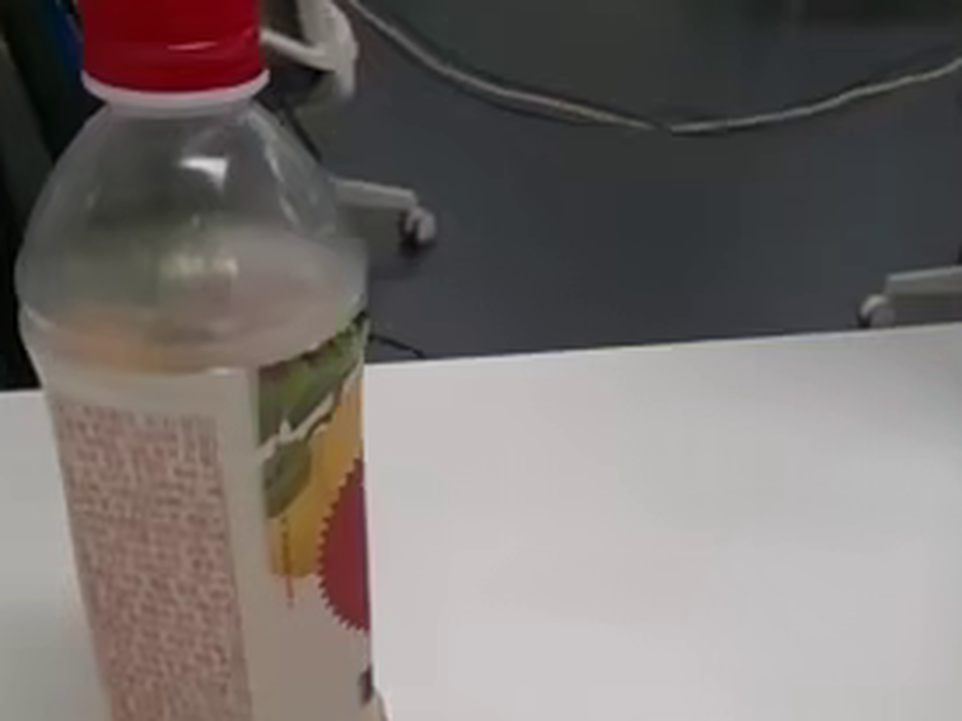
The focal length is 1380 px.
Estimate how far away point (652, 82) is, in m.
3.682
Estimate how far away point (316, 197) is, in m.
0.261
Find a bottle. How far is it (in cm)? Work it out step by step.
Position in the image: (204, 432)
Endpoints: (52, 417), (363, 402)
Apparent span = sqrt((363 - 52)^2 + (417 - 402)^2) = 311 px
Real span ≈ 6.0 cm
Depth = focal length * real span / apparent span = 1380 * 6.0 / 311 = 26.6 cm
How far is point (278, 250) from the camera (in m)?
0.250
